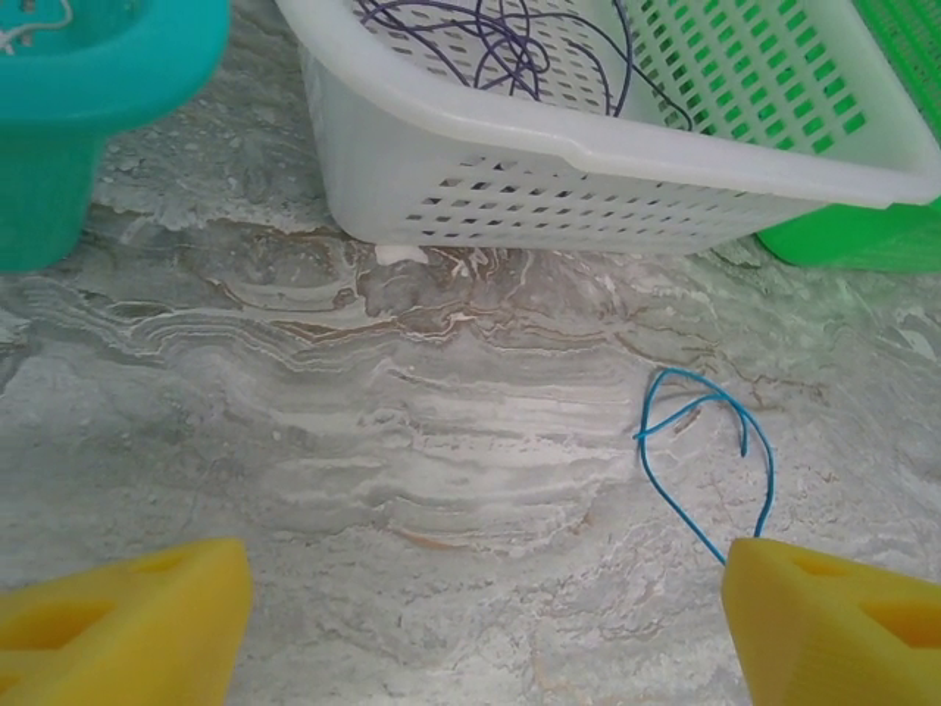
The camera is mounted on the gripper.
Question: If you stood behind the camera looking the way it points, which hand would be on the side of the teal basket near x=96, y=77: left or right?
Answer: Left

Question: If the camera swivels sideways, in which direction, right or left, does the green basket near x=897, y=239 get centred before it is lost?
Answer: Right

